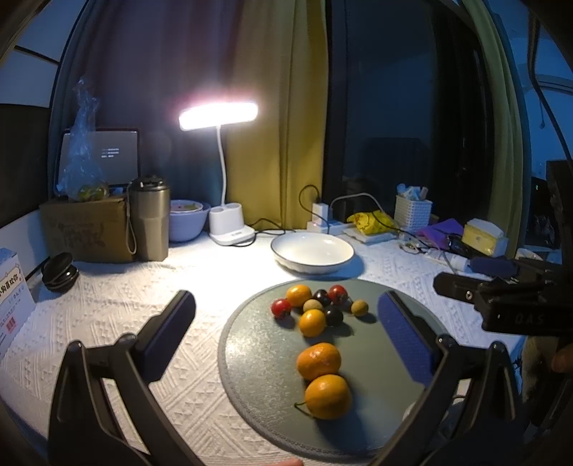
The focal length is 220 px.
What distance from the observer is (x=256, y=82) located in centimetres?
43.6

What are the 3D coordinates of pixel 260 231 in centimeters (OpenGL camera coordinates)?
(-6.9, 0.2, -61.9)

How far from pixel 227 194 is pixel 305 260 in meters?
0.282

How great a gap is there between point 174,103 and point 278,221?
45.0 centimetres

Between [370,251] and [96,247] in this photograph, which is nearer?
[96,247]

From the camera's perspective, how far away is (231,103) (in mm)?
347

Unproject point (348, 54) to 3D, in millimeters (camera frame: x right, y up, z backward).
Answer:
(215, 603, -542)

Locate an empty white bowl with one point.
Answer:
[312,251]

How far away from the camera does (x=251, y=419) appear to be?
13.9cm

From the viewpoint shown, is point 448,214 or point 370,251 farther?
point 448,214

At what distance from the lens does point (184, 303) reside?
0.305 feet

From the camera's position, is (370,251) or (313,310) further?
(370,251)

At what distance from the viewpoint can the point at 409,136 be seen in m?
0.739

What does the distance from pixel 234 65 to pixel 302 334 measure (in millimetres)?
595

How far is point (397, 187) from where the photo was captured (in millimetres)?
632

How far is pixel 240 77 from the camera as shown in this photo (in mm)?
433

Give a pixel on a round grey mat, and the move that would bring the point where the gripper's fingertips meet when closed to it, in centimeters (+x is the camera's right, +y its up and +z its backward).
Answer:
(258, 358), offset (-2.9, -10.4, -8.0)

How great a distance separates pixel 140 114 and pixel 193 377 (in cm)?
59.8

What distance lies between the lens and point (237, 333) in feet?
0.804

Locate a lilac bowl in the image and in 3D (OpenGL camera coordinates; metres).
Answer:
[186, 222], at (-0.220, 0.021, -0.457)

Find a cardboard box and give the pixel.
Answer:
(86, 229)
